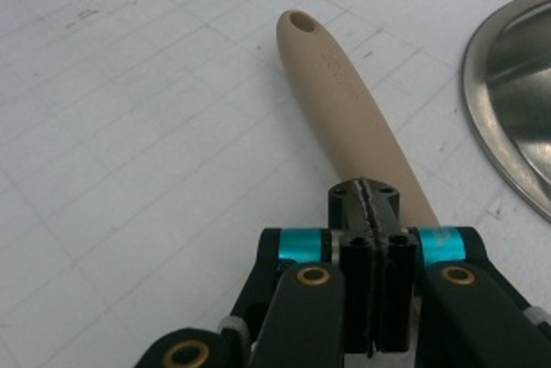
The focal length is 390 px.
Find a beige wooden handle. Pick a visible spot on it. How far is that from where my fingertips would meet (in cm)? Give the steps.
Where the fingertips would meet: at (351, 222), depth ≈ 11.2 cm
Beige wooden handle: at (343, 113), depth ≈ 11.3 cm
Forward = object depth - fingertip depth = 11.3 - 11.2 = 0.1 cm
Right of the fingertips ≈ -0.2 cm
Down from the fingertips ≈ -3.2 cm
Straight-line distance = √(forward² + right² + down²) = √(0.1² + (-0.2)² + (-3.2)²) = 3.2 cm
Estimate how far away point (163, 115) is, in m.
0.141
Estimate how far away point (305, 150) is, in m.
0.131
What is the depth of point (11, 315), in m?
0.104
